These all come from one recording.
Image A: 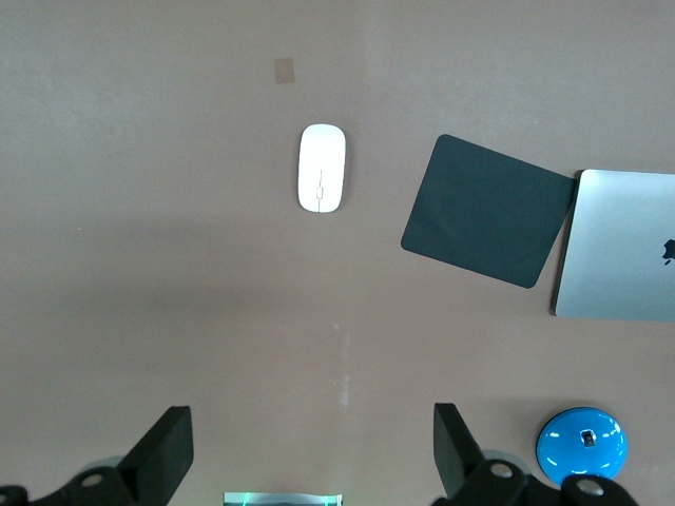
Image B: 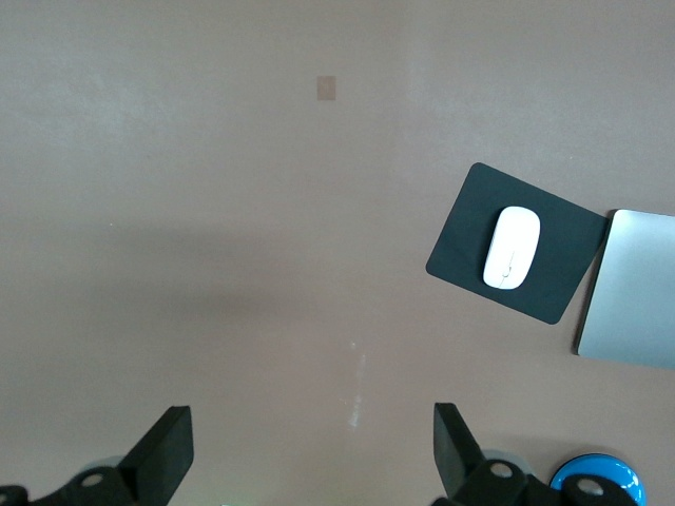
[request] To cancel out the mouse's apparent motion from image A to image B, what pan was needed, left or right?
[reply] Right.
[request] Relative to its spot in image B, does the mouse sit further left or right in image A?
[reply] Left.
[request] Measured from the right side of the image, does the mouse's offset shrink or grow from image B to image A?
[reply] Grow.
